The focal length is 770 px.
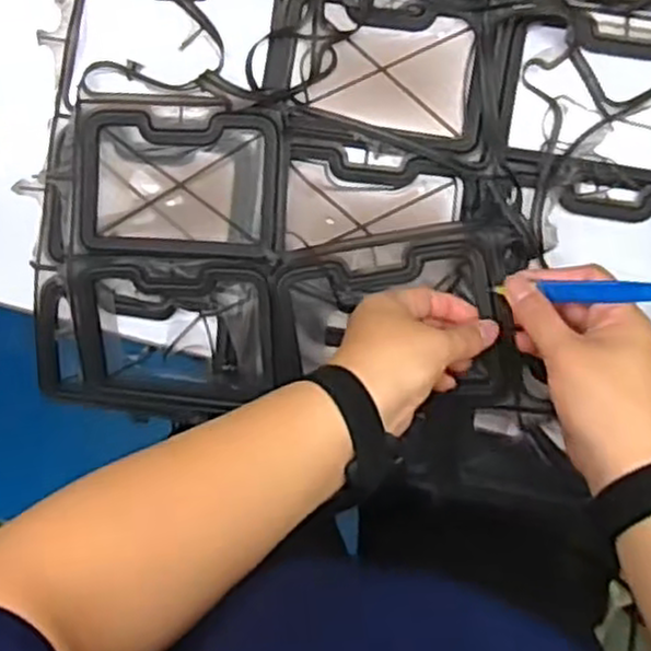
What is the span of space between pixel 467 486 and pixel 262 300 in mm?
197

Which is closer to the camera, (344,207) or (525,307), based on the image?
(525,307)

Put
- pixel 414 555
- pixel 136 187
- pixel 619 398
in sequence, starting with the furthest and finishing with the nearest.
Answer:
pixel 414 555 → pixel 136 187 → pixel 619 398

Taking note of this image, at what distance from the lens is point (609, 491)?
0.475 metres

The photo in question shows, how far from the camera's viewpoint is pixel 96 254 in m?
0.576

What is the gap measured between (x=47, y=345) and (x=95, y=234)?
9.9 cm

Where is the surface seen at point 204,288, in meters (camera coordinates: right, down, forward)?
(-0.090, -0.029, 0.568)

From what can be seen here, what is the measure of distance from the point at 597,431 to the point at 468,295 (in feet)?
0.411

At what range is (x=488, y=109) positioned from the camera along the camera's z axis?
0.555m

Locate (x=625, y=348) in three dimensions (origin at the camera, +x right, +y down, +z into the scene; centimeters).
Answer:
(16.3, 0.7, 47.8)

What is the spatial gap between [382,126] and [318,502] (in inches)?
10.64

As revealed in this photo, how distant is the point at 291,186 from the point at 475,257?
13.6 cm

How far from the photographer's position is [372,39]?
554 mm

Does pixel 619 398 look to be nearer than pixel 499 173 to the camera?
Yes

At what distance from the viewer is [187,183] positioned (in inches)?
22.30

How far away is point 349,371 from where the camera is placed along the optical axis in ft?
1.506

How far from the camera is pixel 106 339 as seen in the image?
0.596m

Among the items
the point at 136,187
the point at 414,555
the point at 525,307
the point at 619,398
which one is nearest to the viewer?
the point at 619,398

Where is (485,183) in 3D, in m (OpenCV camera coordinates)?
(0.110, -0.103, 0.562)

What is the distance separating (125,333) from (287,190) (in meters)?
0.168

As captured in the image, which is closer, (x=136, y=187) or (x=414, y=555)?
(x=136, y=187)

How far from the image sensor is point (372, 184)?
570mm

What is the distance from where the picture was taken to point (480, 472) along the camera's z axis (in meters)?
0.611
